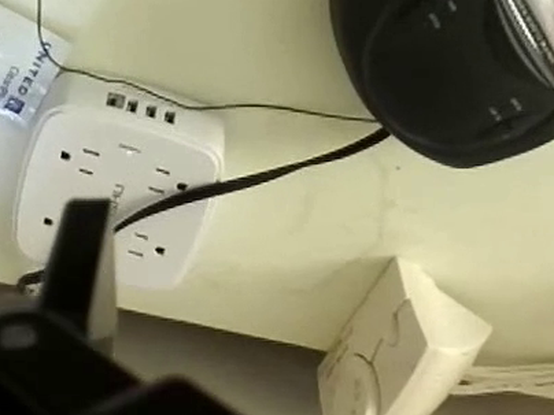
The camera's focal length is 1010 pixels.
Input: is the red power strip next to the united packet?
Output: The power strip by the United packet is white, not red.
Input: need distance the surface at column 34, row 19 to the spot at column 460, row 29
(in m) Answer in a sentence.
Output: Measured point to point, the surface at column 34, row 19 and the spot at column 460, row 29 are 0.215 m apart.
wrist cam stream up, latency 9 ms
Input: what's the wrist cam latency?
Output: 9 ms
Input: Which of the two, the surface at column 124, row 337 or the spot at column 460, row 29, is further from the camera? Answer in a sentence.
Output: Comparing the surface at column 124, row 337 with the spot at column 460, row 29, the object at greater depth is the surface at column 124, row 337.
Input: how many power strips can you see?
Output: just one
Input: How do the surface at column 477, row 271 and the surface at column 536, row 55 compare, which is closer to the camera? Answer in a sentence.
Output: Weighing the surface at column 477, row 271 against the surface at column 536, row 55 for camera distance, the nearer is the surface at column 536, row 55.
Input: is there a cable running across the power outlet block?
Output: yes, a black one
